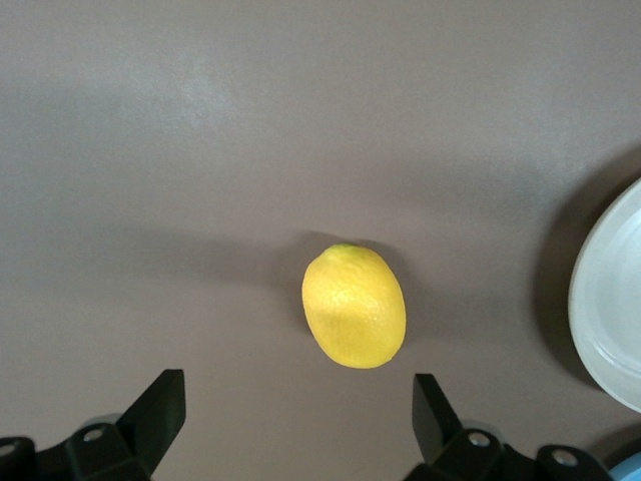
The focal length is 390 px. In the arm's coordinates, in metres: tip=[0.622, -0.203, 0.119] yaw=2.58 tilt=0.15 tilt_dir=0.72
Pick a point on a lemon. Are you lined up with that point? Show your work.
Lemon: pixel (356, 306)
Going straight down, the gripper lands at: (311, 320)
Gap right in the picture: about 0.027 m
Gap up in the picture: about 0.012 m
Picture right, in the arm's axes = (cos(yaw), sin(yaw)) = (cos(2.58), sin(2.58)) = (-0.846, 0.533)
Picture up, in the arm's axes = (-sin(yaw), cos(yaw)) = (-0.533, -0.846)
Move = gap right * picture right + gap up * picture up = 0.027 * (-0.846, 0.533) + 0.012 * (-0.533, -0.846) = (-0.029, 0.004) m
Target = tip + move = (0.622, -0.203) + (-0.029, 0.004) = (0.593, -0.199) m
Length of the move = sqrt((-0.029)^2 + 0.004^2) = 0.029 m
Lined up (within 0.02 m)? 0.029 >= 0.02, so no
